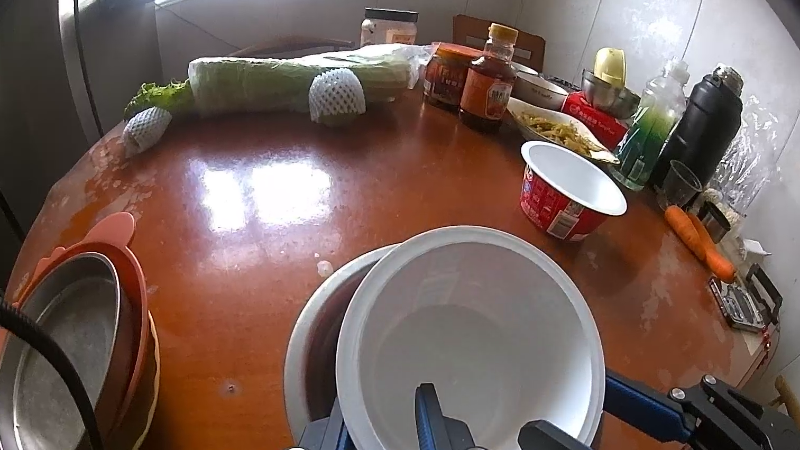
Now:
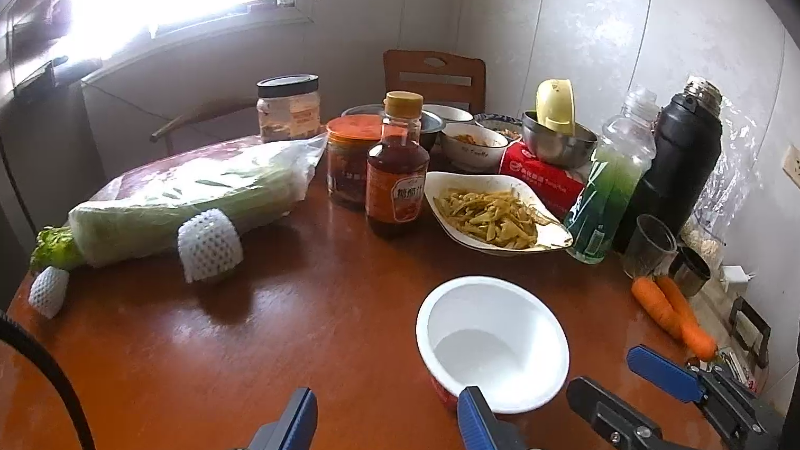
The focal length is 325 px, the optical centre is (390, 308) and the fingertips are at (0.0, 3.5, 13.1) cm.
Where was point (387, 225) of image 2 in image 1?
[478, 119]
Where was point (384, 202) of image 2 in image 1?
[479, 99]
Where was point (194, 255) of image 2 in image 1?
[328, 95]
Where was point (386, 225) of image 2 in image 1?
[477, 119]
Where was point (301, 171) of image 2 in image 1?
[414, 66]
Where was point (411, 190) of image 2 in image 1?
[502, 94]
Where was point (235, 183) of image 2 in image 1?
[362, 61]
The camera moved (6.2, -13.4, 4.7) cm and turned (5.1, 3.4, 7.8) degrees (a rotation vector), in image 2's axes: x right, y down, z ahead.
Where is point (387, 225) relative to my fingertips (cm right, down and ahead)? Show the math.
Same point in image 1: (478, 119)
Lens distortion: too large to triangulate
Depth by eye ≈ 33.1 cm
Right of the camera ≈ -0.3 cm
Down from the camera ≈ -8.8 cm
From the fingertips = (right, down, depth) − fingertips = (-0.3, -8.8, 33.1) − (0.0, 3.5, 13.1) = (-0.3, -12.3, 20.0) cm
Between the fingers? no
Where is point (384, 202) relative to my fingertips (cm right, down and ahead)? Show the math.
Same point in image 1: (479, 99)
Lens distortion: too large to triangulate
Depth by eye ≈ 31.3 cm
Right of the camera ≈ -0.6 cm
Down from the camera ≈ -10.6 cm
From the fingertips = (right, down, depth) − fingertips = (-0.6, -10.6, 31.3) − (0.0, 3.5, 13.1) = (-0.6, -14.1, 18.2) cm
Between the fingers? no
